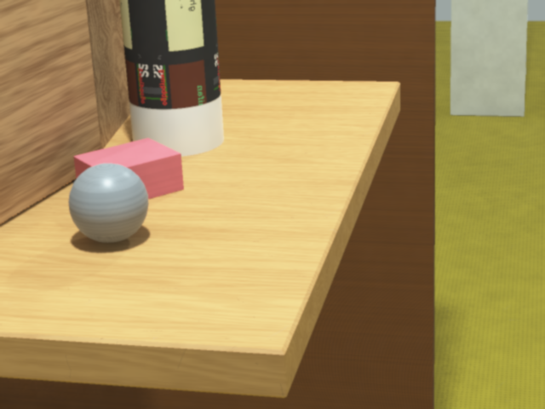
In terms of depth, which comes first from the camera: the ball at (108, 203) or point (478, 189)?
ball at (108, 203)
Tell me how far into the scene point (117, 97) sits, measured from the camera. [millimetres]
1016
Which is the closer of the two, point (120, 56) or point (267, 51)?
point (120, 56)
Distance of the ball at (108, 203) relative to point (478, 189), in millimetres?
2684
If I'm looking through this camera, how far away is point (344, 210), in millimetres?
823
